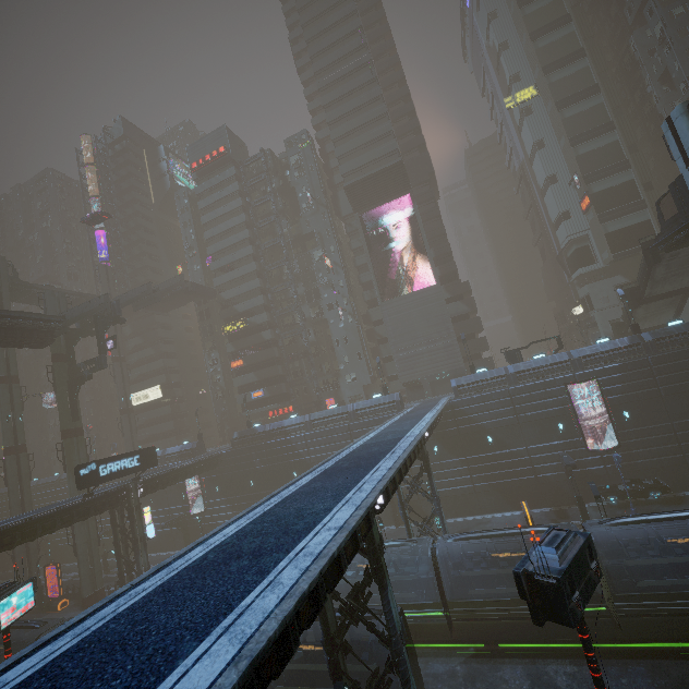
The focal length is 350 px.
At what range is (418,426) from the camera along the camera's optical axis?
873 inches

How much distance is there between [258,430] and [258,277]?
26.5m

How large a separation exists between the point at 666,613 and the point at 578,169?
172 ft

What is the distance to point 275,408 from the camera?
59230 millimetres

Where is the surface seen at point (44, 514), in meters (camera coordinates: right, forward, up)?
(-23.91, 27.89, -13.50)

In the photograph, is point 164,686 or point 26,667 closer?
point 164,686

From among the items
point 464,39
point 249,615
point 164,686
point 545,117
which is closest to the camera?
point 164,686

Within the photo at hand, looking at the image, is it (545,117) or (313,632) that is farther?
(545,117)

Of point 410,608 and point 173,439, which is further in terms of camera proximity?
point 173,439

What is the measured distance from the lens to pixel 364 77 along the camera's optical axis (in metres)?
51.9

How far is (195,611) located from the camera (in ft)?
19.6

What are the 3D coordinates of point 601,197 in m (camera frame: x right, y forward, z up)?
(35.52, 48.09, 20.28)

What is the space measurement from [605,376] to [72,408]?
5728 cm

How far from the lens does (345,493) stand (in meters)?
11.0

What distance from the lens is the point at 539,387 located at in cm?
3449

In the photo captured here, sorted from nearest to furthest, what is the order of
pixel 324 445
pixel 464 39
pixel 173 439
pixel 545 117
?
pixel 324 445 → pixel 545 117 → pixel 173 439 → pixel 464 39

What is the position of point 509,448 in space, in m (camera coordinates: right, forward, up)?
(16.87, 35.48, -10.63)

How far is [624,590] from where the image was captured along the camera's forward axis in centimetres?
1861

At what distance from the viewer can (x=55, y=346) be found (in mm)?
41470

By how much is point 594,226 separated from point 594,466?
34.6m

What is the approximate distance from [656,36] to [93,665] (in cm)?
7903

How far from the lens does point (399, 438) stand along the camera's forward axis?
62.9ft

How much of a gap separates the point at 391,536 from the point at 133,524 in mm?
25897
